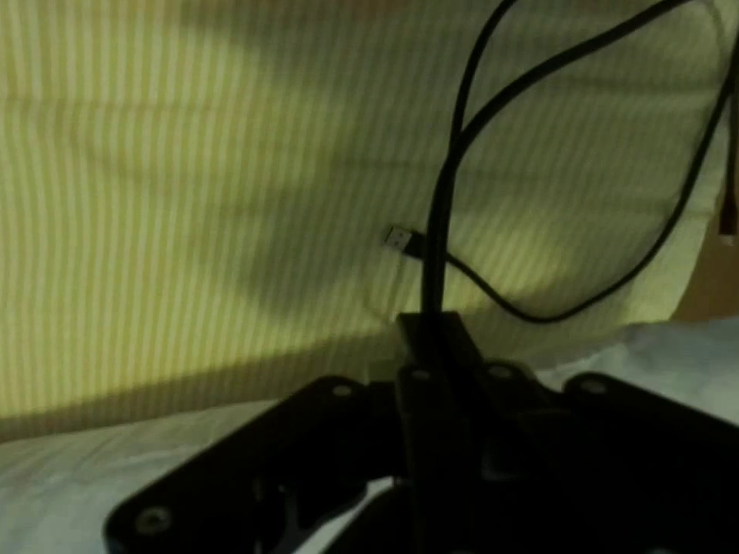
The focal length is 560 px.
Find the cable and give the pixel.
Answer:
[437,224]

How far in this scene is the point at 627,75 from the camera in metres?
0.31

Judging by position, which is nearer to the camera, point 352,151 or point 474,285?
point 352,151

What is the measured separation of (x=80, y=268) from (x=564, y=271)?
0.956 feet

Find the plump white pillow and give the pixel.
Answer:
(28, 508)

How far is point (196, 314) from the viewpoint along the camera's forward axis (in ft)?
1.11

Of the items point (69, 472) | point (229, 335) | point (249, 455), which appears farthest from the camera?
point (229, 335)

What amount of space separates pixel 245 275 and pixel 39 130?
133 mm

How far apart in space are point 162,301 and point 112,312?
3.2 cm

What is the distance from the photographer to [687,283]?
39.1 cm

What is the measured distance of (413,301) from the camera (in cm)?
35.3

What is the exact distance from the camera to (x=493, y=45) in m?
0.29

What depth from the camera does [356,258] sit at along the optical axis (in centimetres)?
33.6

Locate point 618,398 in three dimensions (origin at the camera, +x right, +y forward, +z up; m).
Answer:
(0.051, 0.120, -0.025)

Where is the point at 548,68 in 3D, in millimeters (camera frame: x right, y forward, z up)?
(92, 301, 109)

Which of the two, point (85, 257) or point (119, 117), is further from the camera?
point (85, 257)

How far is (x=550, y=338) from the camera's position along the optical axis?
14.84 inches

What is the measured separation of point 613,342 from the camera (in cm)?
25.5

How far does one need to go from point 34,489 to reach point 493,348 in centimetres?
27.6
